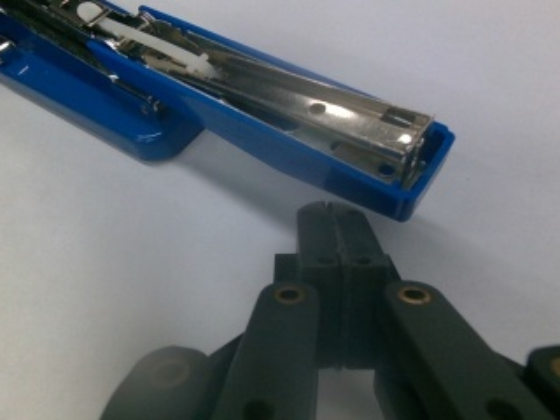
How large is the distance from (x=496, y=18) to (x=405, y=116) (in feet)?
0.396

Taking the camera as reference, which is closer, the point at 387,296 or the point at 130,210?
the point at 387,296

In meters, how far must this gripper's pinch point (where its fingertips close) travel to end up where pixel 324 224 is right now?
0.023

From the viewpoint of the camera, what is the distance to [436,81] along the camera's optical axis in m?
0.147

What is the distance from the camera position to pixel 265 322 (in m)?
0.062

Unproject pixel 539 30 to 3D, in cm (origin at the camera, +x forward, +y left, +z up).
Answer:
(15.7, -11.1, 7.6)

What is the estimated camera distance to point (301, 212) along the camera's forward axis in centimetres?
10.5

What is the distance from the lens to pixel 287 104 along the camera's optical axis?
0.317 ft

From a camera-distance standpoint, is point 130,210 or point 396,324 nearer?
point 396,324

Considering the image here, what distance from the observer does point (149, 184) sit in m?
0.133

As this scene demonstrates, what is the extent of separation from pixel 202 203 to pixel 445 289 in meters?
0.079

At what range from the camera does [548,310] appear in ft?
0.328

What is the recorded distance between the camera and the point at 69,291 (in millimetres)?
116

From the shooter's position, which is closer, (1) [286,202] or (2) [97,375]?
(2) [97,375]

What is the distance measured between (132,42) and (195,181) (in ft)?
0.157

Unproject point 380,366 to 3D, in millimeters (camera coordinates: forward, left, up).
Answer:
(72, -19, -30)

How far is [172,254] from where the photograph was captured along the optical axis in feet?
0.389

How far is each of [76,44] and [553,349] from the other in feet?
0.535

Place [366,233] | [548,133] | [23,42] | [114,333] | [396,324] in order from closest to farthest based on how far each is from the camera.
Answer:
[396,324]
[366,233]
[114,333]
[548,133]
[23,42]

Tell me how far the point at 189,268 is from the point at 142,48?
70mm

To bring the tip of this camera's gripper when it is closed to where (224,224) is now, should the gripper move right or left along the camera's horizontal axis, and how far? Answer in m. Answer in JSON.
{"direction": "left", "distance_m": 0.030}

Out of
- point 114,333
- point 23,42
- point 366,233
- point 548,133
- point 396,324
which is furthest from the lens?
point 23,42

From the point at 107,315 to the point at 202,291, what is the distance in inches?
1.09

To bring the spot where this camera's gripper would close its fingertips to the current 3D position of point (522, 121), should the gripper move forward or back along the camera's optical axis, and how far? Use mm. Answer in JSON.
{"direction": "forward", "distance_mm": 21}

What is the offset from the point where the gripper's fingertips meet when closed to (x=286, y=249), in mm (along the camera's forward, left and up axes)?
(4, 11, -6)

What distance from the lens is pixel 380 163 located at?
0.280 ft

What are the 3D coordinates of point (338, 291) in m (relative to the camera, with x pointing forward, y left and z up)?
(0.075, -0.012, -0.016)
